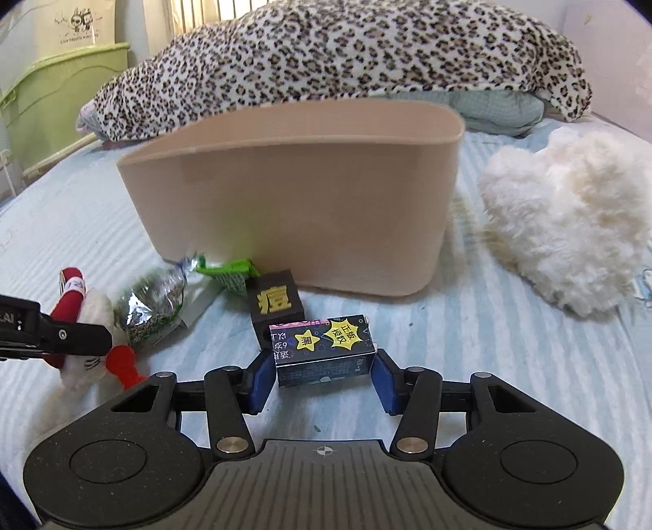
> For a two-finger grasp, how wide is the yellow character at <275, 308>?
approx. 0.7 inches
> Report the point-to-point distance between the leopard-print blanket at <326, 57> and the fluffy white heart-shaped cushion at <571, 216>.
approx. 23.5 inches
